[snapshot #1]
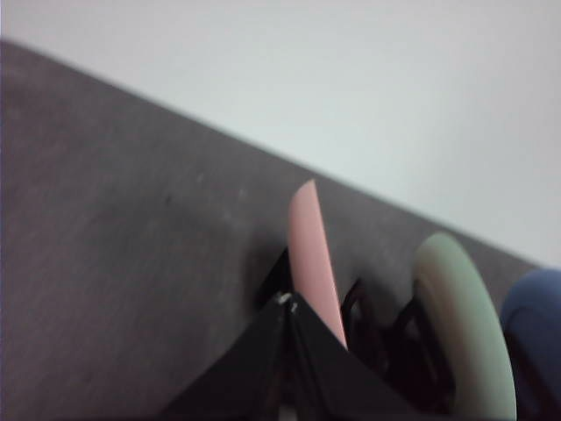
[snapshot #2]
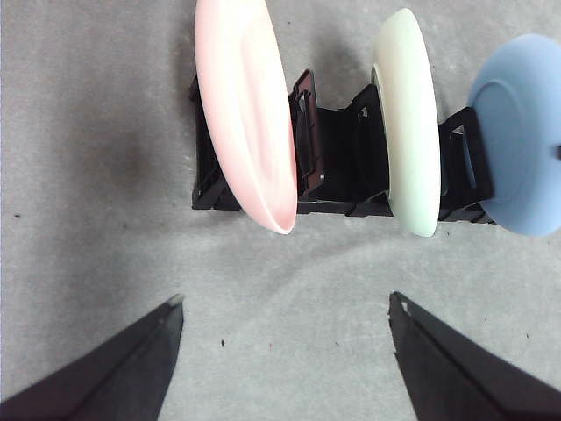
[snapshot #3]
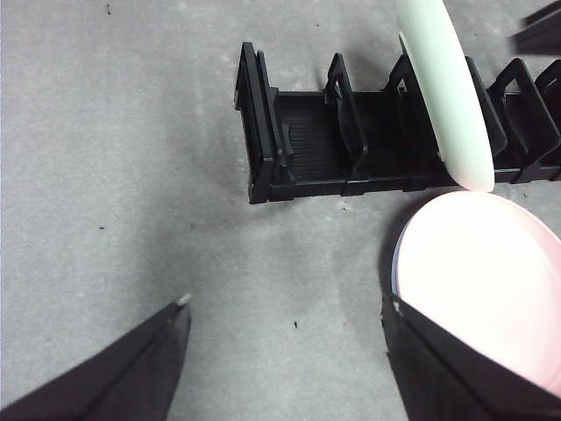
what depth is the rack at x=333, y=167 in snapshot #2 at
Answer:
16.1 inches
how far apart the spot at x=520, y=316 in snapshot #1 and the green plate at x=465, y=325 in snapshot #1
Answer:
7.3 inches
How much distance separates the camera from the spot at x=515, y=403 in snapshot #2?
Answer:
2.7 inches
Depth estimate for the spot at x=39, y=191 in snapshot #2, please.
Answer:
11.8 inches
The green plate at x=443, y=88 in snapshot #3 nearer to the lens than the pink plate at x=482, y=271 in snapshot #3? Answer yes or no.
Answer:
yes
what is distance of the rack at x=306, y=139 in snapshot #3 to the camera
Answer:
16.0 inches
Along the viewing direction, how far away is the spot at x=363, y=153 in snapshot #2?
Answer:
16.1 inches
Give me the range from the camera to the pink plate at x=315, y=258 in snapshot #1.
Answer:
10.5 inches
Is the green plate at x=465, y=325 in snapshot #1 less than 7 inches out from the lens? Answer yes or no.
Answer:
no
